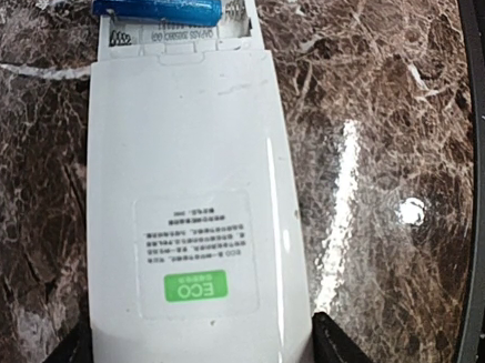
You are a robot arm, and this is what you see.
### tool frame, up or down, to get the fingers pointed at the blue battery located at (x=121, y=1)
It's up in the gripper's frame.

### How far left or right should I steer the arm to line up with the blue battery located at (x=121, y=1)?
From here, 2.7 cm to the left.

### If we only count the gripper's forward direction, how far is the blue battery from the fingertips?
5.8 cm or so.

